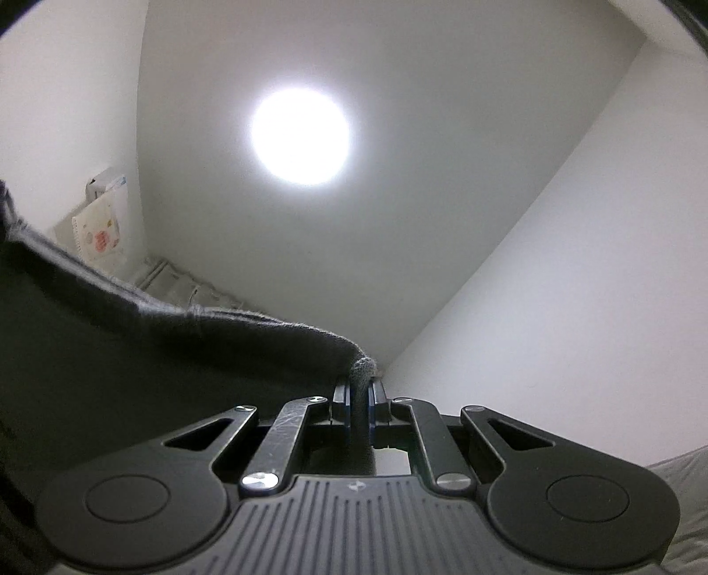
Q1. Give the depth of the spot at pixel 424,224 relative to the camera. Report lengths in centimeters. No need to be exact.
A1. Roughly 203 cm.

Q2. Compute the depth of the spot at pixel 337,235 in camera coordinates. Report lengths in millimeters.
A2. 2263 mm.

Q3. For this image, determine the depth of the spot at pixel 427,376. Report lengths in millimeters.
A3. It's roughly 2142 mm from the lens.

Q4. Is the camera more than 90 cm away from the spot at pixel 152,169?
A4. yes

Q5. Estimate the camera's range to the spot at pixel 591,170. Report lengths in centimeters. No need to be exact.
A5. Close to 120 cm.

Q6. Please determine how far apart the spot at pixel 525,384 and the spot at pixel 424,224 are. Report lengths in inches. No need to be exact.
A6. Best guess: 49 in.

